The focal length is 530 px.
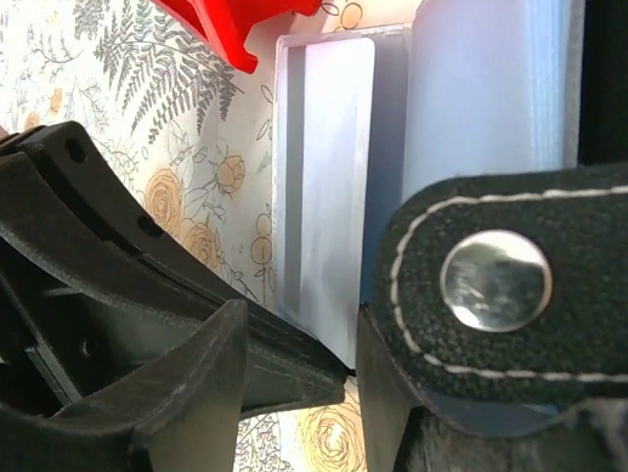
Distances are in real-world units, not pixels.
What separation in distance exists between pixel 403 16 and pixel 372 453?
130 millimetres

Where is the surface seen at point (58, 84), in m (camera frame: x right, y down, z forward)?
(-0.182, -0.107, 0.370)

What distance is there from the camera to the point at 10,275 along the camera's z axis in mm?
141

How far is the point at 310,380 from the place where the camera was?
16.3 cm

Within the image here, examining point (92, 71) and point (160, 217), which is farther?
point (92, 71)

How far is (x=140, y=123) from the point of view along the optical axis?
0.928ft

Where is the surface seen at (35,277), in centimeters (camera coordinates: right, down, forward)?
(-8.0, 1.2, 14.7)

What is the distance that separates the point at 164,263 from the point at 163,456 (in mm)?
107

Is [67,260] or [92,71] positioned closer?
[67,260]

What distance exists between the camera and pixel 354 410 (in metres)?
0.17

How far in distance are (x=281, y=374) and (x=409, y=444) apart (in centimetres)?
9.7

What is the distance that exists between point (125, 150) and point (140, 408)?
9.71 inches

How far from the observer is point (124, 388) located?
8.2cm

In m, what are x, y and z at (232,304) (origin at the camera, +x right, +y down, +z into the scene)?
(-0.021, 0.018, 0.136)

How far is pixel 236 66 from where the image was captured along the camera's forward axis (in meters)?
0.18

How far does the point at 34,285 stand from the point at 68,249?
16 millimetres

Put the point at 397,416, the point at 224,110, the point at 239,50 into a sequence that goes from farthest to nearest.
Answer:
the point at 224,110 > the point at 239,50 > the point at 397,416

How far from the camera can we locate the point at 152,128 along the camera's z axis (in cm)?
27.4

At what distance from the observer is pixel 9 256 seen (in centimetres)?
14.2

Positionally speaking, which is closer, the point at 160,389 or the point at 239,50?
the point at 160,389

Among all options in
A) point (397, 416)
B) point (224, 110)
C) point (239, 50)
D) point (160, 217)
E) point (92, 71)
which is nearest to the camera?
point (397, 416)

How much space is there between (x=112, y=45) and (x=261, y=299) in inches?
7.98

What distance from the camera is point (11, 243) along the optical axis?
0.13 m
